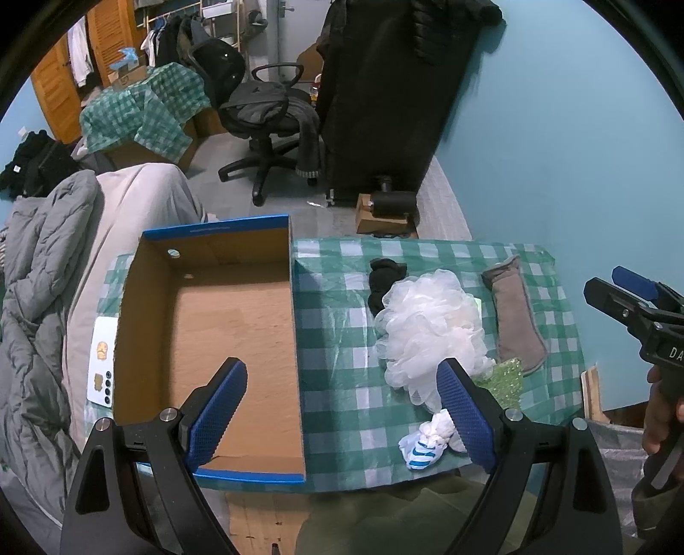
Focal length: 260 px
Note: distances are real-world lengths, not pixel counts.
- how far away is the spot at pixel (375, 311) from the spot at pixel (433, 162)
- 1.042 metres
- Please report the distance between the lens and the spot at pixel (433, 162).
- 1.114 metres
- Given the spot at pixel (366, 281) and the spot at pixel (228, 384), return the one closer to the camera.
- the spot at pixel (228, 384)
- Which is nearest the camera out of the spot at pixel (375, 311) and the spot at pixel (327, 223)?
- the spot at pixel (375, 311)
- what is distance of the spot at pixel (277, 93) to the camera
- 1.030 metres
